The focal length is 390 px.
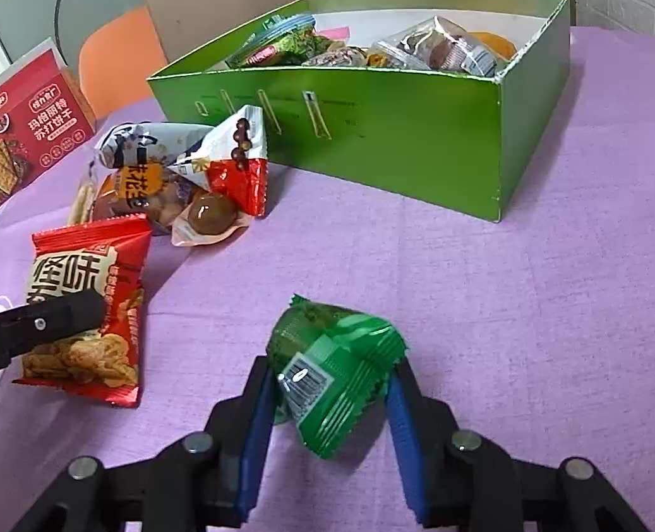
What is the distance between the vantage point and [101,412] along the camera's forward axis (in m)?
0.147

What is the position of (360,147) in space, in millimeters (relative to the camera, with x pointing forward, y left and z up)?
(183, -16, 58)

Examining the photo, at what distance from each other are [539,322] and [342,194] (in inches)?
4.70

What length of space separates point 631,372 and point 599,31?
0.422 metres

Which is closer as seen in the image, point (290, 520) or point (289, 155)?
point (290, 520)

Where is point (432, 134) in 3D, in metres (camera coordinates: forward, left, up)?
(0.149, -0.043, 0.054)

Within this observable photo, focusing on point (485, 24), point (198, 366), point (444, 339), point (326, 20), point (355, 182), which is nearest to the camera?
point (444, 339)

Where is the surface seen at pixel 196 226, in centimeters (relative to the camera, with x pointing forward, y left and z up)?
(19.5, 6.9, 2.1)

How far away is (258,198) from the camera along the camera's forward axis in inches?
7.99

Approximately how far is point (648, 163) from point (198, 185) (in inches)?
10.32

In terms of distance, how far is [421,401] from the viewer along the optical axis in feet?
0.301

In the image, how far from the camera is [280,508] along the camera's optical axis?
0.350ft

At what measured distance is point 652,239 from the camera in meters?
0.130

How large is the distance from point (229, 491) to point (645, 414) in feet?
0.419

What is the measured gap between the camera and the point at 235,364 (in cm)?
14.9

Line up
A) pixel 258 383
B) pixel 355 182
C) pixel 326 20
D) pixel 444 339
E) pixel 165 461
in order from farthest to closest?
pixel 326 20 > pixel 355 182 > pixel 444 339 > pixel 258 383 > pixel 165 461

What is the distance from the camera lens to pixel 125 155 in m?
0.206

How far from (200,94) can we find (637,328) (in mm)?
274

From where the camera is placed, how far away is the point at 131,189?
0.197m

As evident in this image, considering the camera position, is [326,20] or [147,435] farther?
[326,20]

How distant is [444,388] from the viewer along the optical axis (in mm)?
121

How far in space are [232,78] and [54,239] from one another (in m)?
0.135

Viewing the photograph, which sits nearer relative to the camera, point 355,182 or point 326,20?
point 355,182
